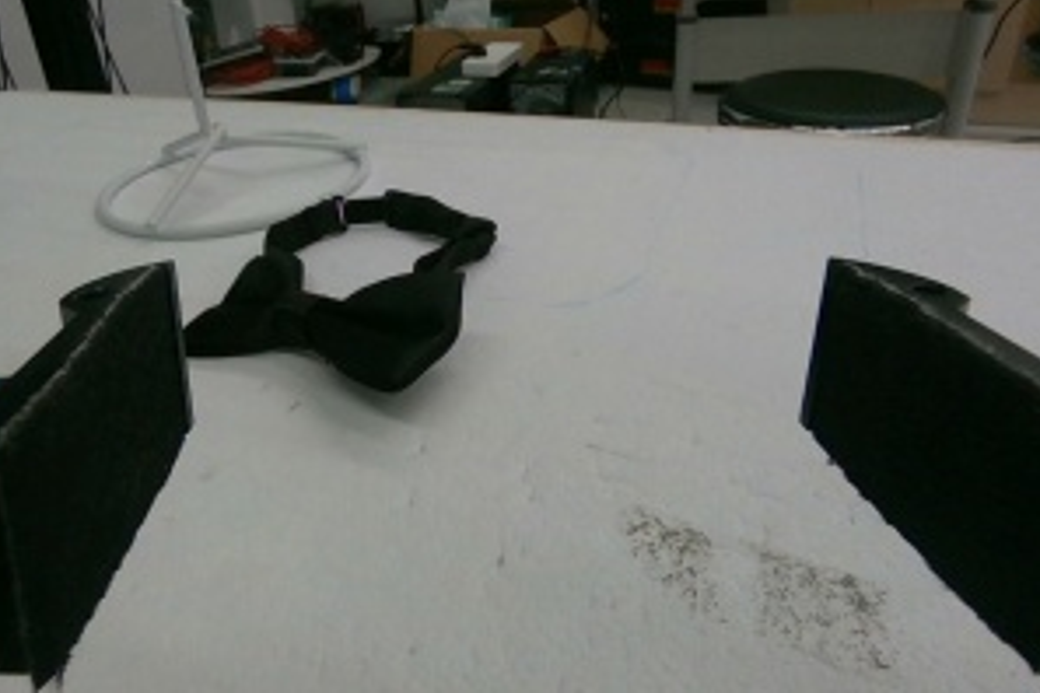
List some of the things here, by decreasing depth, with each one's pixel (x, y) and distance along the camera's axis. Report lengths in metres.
- black round stool: [863, 103], 1.120 m
- black bow tie: [390, 334], 0.215 m

